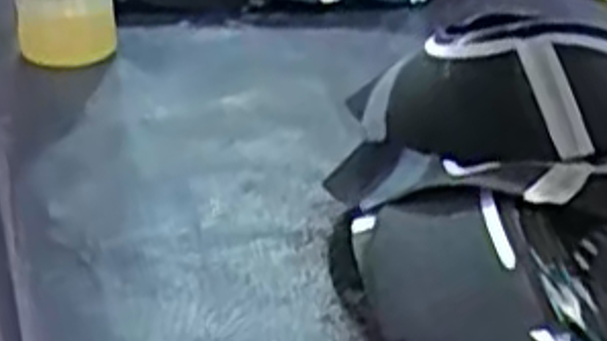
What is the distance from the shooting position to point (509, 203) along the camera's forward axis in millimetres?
465

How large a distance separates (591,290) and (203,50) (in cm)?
49.0

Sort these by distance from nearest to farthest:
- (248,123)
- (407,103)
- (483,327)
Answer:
(483,327)
(407,103)
(248,123)

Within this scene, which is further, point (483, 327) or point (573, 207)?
point (573, 207)

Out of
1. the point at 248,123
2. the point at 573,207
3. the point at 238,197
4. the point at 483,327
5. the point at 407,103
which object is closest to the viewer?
the point at 483,327

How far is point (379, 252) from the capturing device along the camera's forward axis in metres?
0.506

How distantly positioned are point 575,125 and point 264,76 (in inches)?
12.51

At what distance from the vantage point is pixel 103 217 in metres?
0.611

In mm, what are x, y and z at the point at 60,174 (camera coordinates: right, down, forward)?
(-138, 2, 681)

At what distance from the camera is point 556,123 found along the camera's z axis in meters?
0.511

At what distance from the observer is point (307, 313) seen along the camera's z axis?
537 millimetres

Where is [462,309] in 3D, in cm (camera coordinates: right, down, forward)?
(5.7, 5.0, 42.6)

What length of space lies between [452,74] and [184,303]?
15.7cm

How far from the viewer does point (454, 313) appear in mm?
432

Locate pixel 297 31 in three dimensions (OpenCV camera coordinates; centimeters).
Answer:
(-0.4, -9.9, 85.7)

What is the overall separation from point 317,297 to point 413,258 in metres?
0.086

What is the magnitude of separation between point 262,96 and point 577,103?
298 millimetres

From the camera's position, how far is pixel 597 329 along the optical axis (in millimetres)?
412

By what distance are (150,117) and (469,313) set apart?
0.335 m

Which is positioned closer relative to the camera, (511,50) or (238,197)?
(511,50)

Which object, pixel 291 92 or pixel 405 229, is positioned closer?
pixel 405 229

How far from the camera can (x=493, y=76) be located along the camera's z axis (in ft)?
1.693

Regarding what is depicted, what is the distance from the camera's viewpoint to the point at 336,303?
546mm
